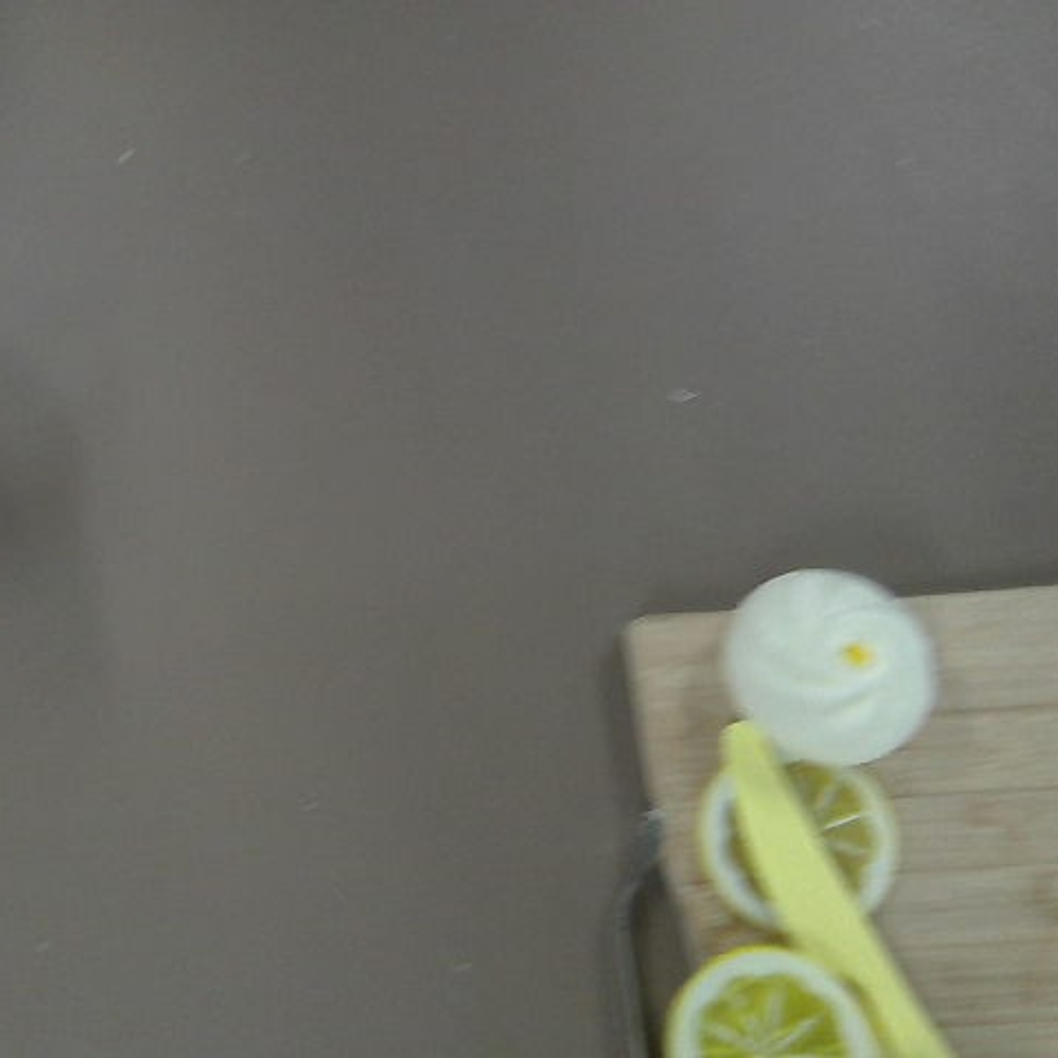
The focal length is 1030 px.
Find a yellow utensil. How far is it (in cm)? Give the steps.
Position in the image: (794, 869)
Edge pixels: (783, 925), (848, 886)
Span in pixels = sqrt((848 - 783)**2 + (925 - 886)**2) = 76 px
True span ~ 2.2 cm
Distance = focal length * true span / span in pixels = 1030 * 2.2 / 76 = 29.8 cm
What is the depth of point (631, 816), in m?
0.335
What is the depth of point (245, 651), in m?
0.355
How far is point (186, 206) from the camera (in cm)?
39.7
